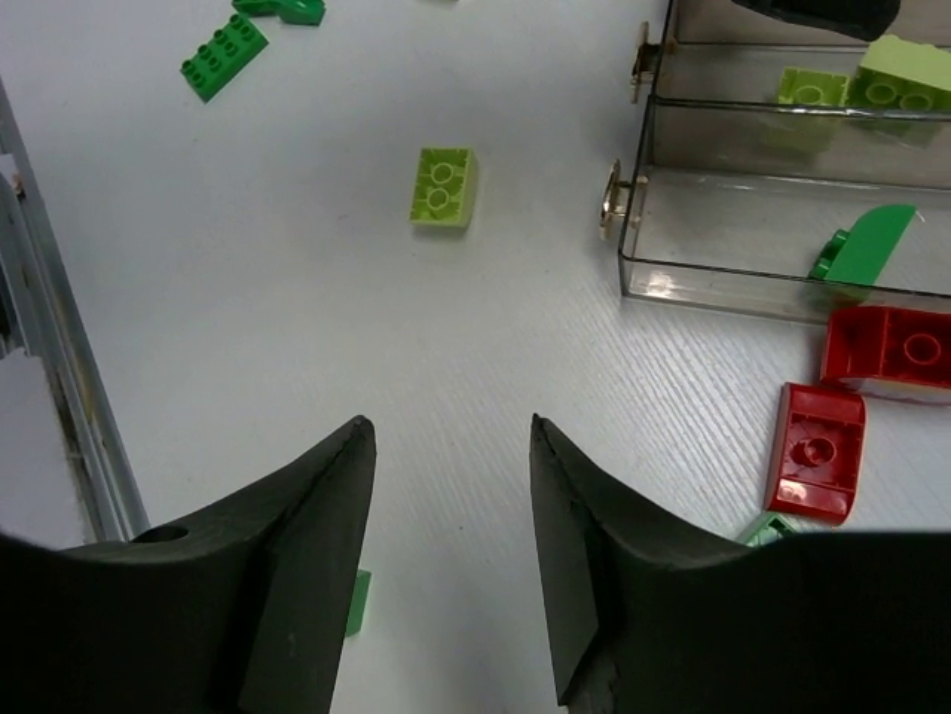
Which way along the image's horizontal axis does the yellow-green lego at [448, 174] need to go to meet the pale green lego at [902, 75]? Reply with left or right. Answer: right
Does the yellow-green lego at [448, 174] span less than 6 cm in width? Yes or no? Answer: Yes
